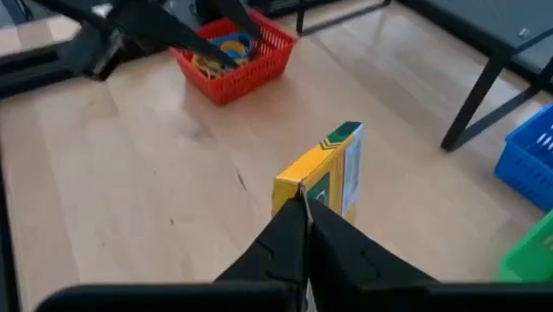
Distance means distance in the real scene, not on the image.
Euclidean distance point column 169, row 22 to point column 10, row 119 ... 34cm.
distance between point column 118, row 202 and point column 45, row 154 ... 13cm.
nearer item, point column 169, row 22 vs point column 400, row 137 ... Point column 169, row 22.
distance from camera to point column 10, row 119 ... 44cm.
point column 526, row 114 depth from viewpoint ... 48cm.
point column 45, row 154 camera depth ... 40cm.
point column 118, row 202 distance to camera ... 36cm.
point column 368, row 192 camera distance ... 38cm.
